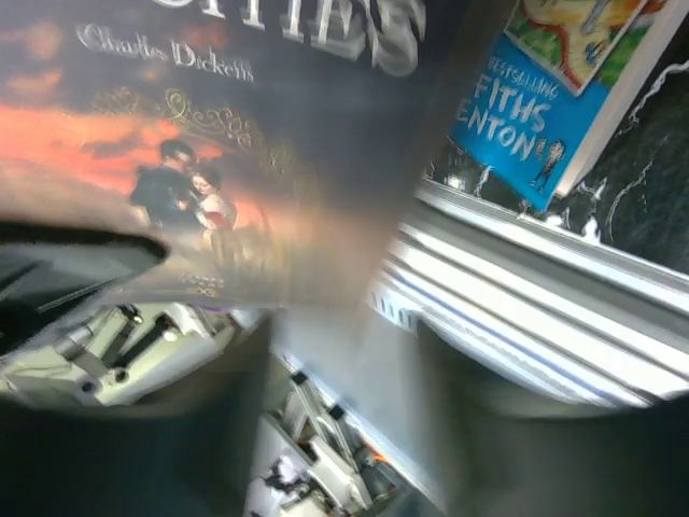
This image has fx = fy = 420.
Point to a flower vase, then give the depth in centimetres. I can't find the flower vase in this picture.
Give a pixel on the blue Treehouse book, and its distance along the optical axis in centimetres. (560, 86), 13.6 cm
